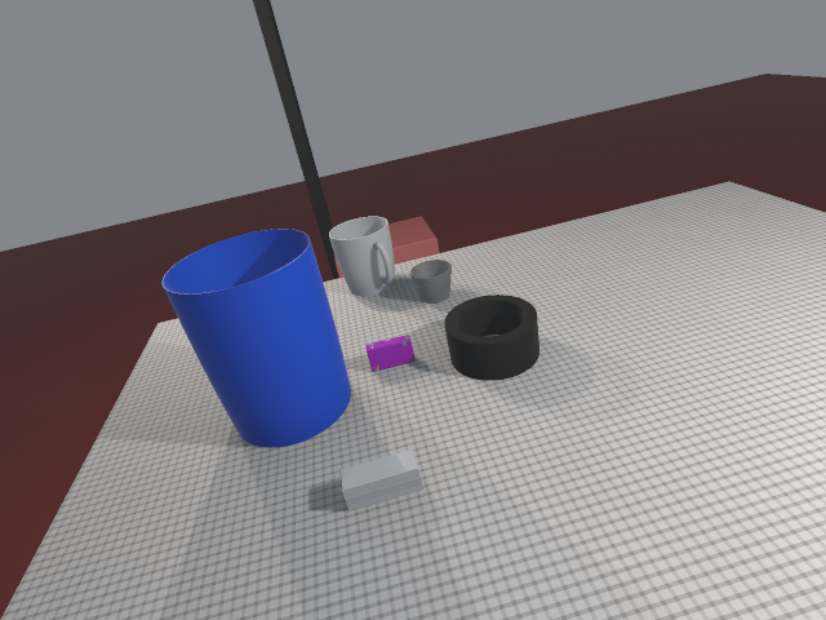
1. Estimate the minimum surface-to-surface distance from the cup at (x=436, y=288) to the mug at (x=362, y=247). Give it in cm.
2.8
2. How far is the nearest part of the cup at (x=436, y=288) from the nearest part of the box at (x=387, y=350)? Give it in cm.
11.6
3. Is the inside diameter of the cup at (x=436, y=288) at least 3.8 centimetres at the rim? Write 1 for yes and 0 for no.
1
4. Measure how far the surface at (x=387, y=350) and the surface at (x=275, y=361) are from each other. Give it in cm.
15.6
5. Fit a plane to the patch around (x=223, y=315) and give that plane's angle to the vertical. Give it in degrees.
0
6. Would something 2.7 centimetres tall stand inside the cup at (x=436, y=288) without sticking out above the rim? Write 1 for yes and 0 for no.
1
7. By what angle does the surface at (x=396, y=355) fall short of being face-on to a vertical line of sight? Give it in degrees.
90
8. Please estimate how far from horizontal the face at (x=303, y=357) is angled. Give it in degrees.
89
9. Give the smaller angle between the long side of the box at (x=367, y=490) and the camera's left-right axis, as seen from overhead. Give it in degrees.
11
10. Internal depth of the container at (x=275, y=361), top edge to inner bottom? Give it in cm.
17.4
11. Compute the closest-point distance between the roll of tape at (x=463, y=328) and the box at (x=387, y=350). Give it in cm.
4.2
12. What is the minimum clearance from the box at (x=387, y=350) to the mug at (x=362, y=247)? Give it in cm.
15.5
